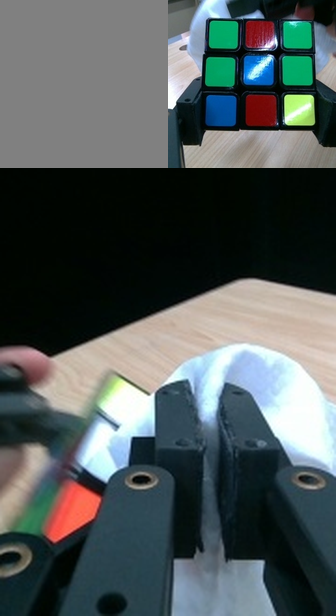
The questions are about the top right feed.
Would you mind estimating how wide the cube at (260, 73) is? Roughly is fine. 61 mm
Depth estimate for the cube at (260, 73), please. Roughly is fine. 82 mm
